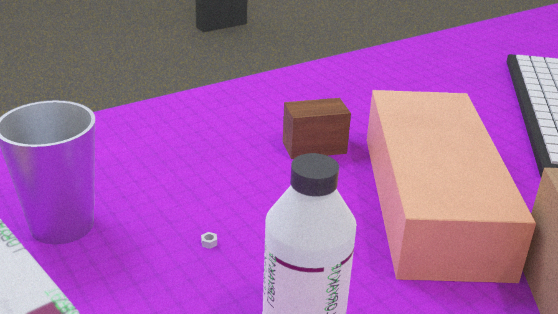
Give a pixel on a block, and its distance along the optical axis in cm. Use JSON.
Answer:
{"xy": [316, 127], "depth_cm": 68.7}

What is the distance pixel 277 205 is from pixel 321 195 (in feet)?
0.114

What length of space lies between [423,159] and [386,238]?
0.252 ft

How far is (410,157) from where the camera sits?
59.2cm

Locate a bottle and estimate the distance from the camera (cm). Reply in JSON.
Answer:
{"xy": [309, 242], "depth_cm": 41.9}

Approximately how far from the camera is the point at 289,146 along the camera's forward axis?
2.303 ft

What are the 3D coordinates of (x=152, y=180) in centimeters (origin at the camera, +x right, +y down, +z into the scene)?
(-12.3, 2.3, 65.6)

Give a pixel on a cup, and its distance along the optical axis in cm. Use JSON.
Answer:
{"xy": [52, 167], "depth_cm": 52.1}

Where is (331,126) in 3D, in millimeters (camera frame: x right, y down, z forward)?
(54, -31, 691)

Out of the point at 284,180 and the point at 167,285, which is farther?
the point at 284,180

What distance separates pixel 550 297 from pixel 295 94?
0.418 m

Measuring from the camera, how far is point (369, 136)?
2.348 ft

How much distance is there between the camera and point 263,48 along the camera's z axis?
9.603 feet

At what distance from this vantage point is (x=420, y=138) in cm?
62.1

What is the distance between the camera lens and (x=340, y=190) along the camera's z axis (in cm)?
65.4

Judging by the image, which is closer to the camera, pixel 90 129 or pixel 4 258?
pixel 4 258

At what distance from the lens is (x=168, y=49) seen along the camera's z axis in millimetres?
2883

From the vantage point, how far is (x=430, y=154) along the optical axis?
59.7cm

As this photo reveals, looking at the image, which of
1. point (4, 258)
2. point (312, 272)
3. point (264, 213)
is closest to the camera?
point (4, 258)

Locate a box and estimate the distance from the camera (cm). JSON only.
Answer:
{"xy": [445, 190], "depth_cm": 54.8}

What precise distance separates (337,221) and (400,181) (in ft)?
0.487
